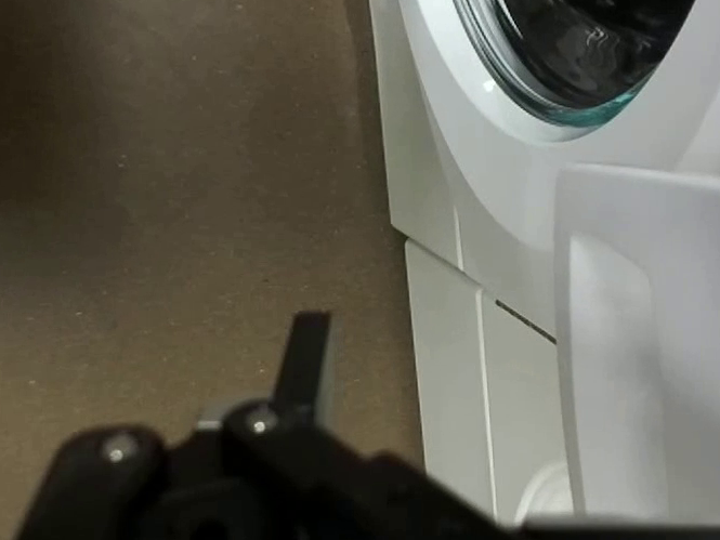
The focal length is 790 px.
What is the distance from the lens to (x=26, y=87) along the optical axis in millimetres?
832

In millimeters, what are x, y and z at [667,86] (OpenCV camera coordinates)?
(108, -65, 273)

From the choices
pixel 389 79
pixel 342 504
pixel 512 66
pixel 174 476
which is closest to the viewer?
pixel 342 504

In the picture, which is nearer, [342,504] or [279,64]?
[342,504]

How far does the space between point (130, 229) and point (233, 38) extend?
0.775 ft

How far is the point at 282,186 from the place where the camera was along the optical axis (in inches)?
35.41

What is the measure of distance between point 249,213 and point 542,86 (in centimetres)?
49.7

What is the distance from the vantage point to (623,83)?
37.7 cm

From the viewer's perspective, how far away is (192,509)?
113 mm

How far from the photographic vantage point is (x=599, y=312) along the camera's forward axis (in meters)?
0.194

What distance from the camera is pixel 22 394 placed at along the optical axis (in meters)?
0.889

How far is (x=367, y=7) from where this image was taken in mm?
878

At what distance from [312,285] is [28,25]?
0.403 meters

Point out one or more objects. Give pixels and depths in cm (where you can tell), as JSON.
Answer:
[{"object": "speckled brown floor", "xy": [129, 131], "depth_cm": 85.8}, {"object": "tray", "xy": [681, 337]}]

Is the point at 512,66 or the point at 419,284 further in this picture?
the point at 419,284

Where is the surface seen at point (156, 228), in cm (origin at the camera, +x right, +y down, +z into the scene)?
(-22.3, -4.6, 88.2)

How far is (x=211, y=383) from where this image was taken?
0.927 metres

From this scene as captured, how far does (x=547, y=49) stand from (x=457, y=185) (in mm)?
105
